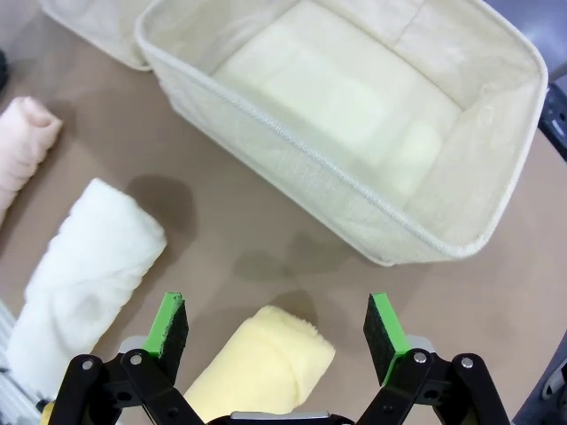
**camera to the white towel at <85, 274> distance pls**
It's 21.3 centimeters away.

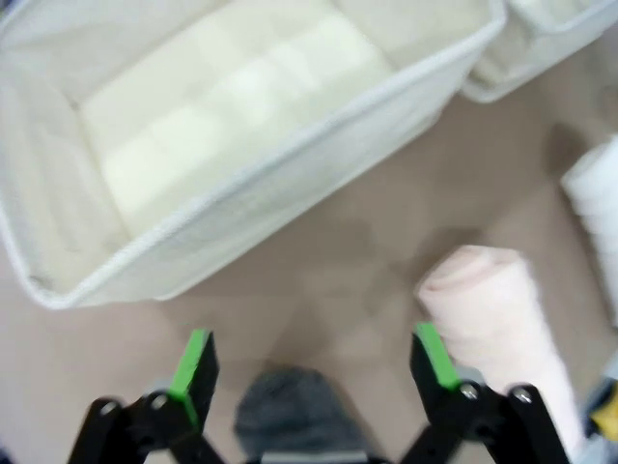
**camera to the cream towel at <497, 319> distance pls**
It's 20.2 centimeters away.

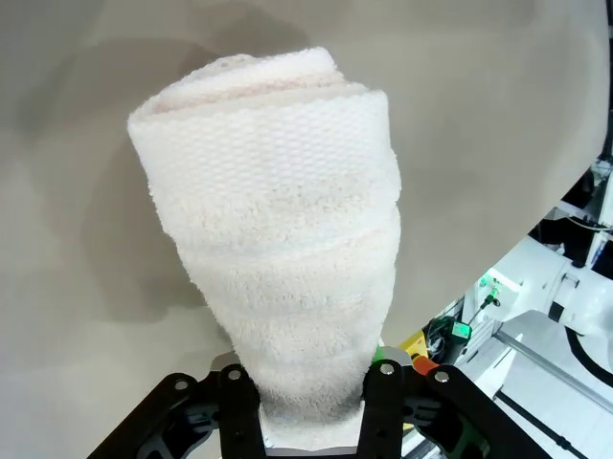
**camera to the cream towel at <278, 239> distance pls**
It's 7.6 centimeters away.

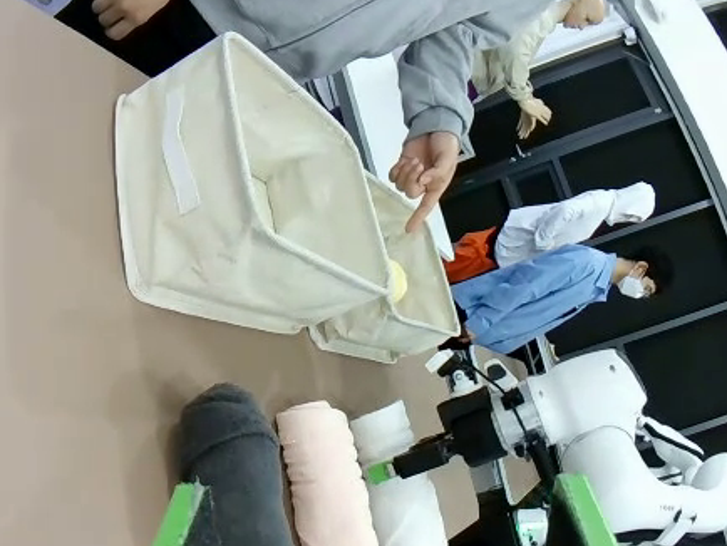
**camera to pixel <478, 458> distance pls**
It's 68.5 centimeters away.

